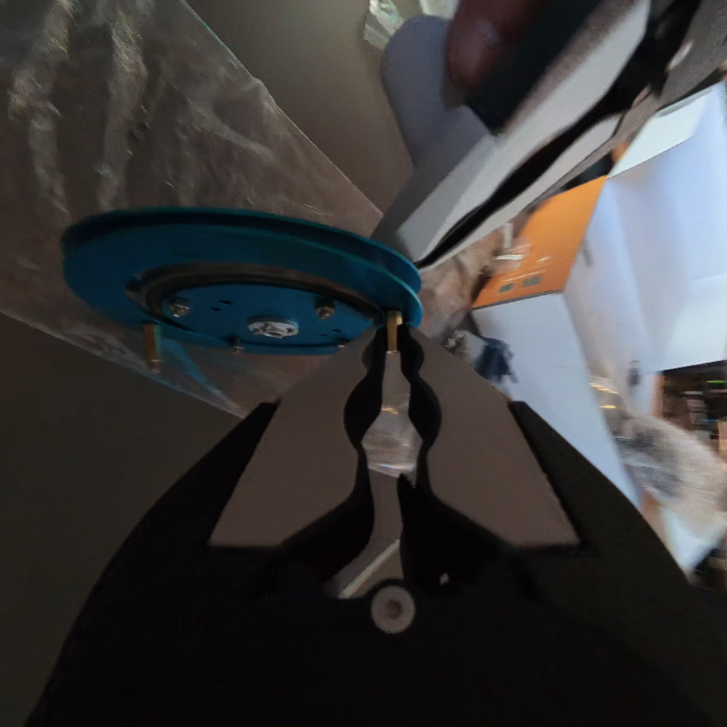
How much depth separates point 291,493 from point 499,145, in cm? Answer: 2.5
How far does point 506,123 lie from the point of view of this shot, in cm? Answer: 9.3
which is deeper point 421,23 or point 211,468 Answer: point 421,23
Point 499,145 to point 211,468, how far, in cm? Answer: 10.5
